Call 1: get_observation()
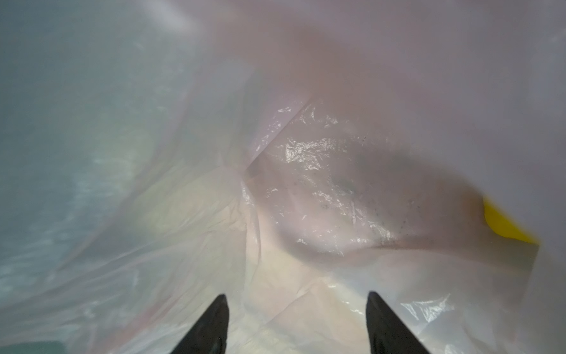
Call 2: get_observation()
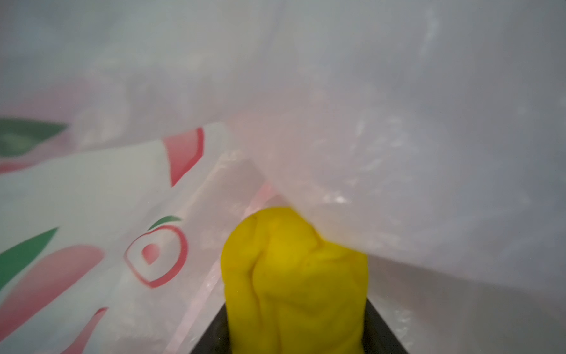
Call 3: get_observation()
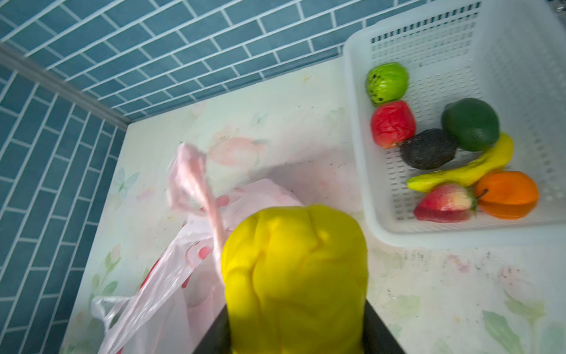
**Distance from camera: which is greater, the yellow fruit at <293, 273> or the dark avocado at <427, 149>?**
The dark avocado

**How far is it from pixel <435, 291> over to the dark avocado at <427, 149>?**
About 196 mm

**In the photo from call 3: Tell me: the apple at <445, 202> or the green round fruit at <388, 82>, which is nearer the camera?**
The apple

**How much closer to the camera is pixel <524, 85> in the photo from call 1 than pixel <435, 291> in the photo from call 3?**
101 mm

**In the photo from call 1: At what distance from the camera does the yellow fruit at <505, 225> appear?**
About 197 mm

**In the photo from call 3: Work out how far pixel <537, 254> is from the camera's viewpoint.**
About 276 mm

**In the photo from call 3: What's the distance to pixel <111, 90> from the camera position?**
About 699 mm

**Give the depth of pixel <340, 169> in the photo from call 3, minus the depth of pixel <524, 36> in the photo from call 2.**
274 mm

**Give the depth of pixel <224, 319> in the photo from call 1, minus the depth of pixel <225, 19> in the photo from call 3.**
-402 mm

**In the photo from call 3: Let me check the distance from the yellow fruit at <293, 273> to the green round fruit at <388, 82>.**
About 393 mm

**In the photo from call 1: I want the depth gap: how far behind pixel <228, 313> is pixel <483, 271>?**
About 93 mm

